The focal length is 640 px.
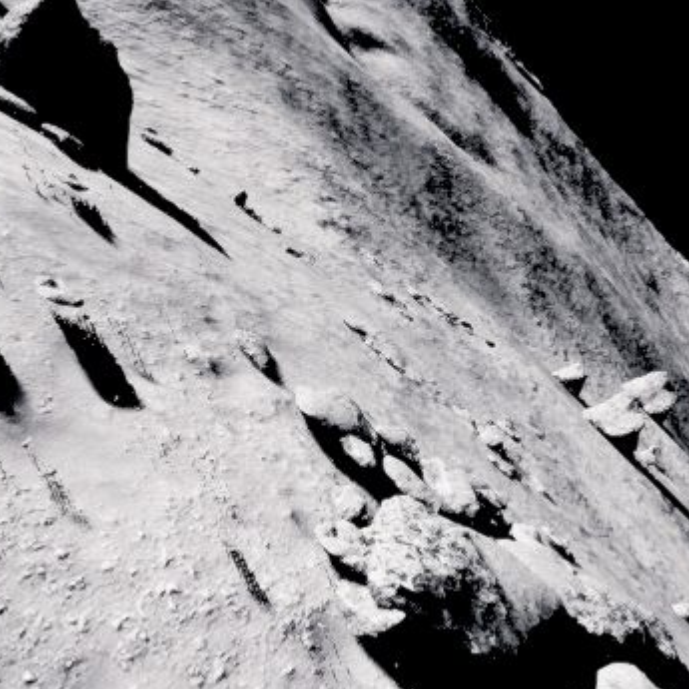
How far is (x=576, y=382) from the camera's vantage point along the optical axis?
56437 mm

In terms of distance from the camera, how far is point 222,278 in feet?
40.0

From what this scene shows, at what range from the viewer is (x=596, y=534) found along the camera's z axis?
18176 millimetres

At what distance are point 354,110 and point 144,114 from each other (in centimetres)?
4607

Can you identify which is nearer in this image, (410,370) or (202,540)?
(202,540)

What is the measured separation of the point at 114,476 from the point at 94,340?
7.39ft

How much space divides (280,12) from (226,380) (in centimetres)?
7519

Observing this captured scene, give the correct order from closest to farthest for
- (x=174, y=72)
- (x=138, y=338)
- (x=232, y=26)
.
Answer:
(x=138, y=338), (x=174, y=72), (x=232, y=26)

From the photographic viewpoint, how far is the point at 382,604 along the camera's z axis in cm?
533

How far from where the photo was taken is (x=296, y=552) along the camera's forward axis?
591 cm

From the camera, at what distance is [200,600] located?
4.79 m

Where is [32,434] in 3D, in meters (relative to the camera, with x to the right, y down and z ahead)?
(-2.80, 0.80, 5.32)

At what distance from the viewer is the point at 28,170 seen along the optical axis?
380 inches

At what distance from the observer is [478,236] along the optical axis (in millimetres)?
83911

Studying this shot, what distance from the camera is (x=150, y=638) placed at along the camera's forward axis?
4.31m

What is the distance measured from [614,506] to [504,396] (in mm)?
5782

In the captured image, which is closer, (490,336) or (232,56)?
(490,336)

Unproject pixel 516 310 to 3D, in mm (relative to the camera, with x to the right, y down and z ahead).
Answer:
(18377, -3088, 77076)

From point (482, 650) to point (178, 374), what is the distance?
4563 mm

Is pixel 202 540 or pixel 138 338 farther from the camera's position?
pixel 138 338

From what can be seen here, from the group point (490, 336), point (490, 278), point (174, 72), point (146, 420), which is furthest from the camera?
point (490, 278)

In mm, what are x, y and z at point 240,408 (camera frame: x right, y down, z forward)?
(-1303, 811, 7824)

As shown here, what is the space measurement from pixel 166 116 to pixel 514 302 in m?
54.1
